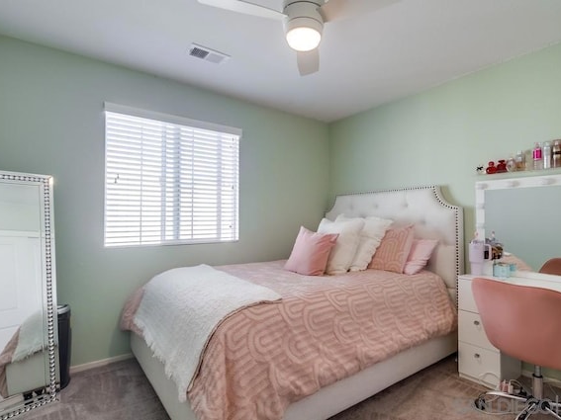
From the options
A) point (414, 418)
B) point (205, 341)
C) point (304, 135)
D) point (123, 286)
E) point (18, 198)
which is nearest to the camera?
point (205, 341)

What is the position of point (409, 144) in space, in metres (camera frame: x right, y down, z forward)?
(1.31, -0.66, 3.03)

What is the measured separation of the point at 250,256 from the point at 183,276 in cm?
116

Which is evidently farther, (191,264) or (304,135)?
(304,135)

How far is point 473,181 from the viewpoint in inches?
101

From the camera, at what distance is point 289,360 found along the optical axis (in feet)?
4.76

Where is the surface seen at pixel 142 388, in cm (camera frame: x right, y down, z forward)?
(-93, 121, 207)

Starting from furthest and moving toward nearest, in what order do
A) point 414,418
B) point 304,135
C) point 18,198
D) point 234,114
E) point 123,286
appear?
point 304,135 > point 234,114 > point 123,286 > point 18,198 > point 414,418

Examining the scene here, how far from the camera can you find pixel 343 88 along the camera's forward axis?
289 centimetres

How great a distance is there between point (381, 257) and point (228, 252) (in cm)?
149

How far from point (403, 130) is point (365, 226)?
1125 mm

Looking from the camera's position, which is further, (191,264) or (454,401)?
(191,264)

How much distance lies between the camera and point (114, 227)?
2.51 meters

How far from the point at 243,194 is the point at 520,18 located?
2.54 m

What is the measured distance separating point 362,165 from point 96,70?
2.71 m

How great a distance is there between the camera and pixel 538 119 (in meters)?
2.19

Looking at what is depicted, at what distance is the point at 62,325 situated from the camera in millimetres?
2145

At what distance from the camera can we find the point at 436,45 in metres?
2.15

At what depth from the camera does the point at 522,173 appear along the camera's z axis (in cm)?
226

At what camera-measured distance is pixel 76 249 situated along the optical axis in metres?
2.36

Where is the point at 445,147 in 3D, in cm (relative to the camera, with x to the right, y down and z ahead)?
(153, -58, 275)

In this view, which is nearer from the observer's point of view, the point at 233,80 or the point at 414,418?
the point at 414,418

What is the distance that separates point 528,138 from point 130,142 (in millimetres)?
3166
